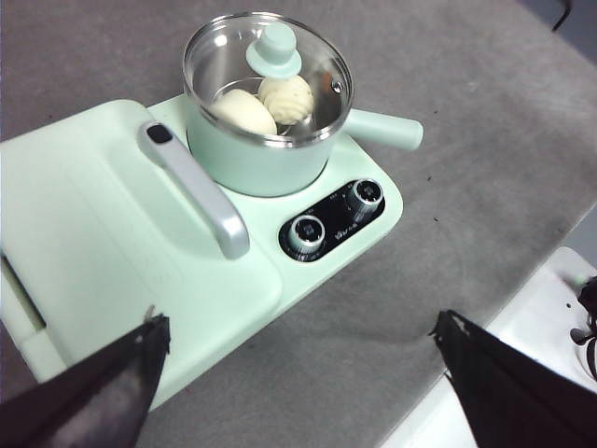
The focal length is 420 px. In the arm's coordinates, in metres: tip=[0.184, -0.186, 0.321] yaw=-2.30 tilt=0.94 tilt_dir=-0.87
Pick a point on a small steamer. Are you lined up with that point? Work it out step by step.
Small steamer: at (260, 150)
Where the gripper would land if lowered vertically: (245, 440)
Gap right in the picture: about -0.010 m, after correcting for the viewing angle (in raw pixels, the point is right of the landing spot)
Gap up in the picture: about 0.204 m
Picture right, in the arm's axes = (cos(yaw), sin(yaw)) = (cos(-2.30), sin(-2.30)) = (-0.666, -0.746)
Picture up, in the arm's axes = (-sin(yaw), cos(yaw)) = (0.746, -0.666)
Move = gap right * picture right + gap up * picture up = -0.010 * (-0.666, -0.746) + 0.204 * (0.746, -0.666) = (0.159, -0.128) m
New position = tip + move = (0.184, -0.186) + (0.159, -0.128) = (0.343, -0.314) m
Distance to move = sqrt(0.159^2 + (-0.128)^2) = 0.204 m
Lined up (within 0.02 m)? 0.204 >= 0.02, so no
